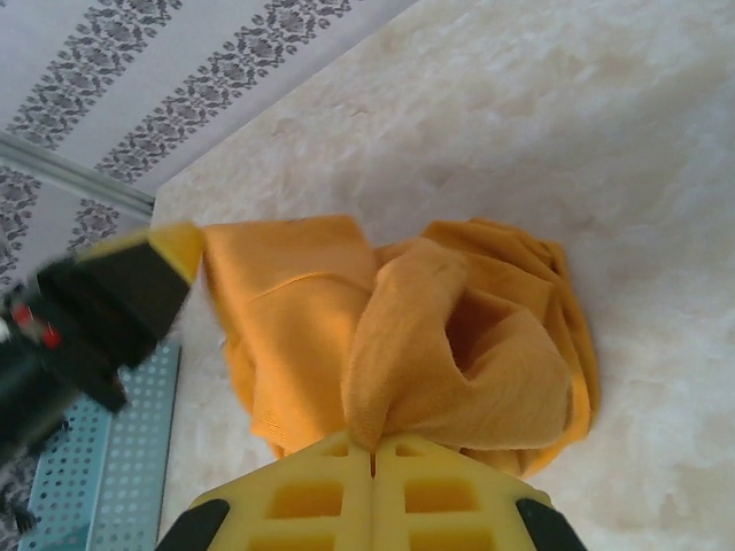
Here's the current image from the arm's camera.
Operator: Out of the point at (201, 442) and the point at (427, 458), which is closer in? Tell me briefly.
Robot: Looks like the point at (427, 458).
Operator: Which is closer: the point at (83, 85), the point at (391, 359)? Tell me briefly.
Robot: The point at (391, 359) is nearer the lens.
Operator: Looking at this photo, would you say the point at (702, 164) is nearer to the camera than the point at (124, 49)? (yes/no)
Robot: Yes
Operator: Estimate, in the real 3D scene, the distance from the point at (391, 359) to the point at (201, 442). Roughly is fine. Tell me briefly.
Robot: It comes to 53 cm.
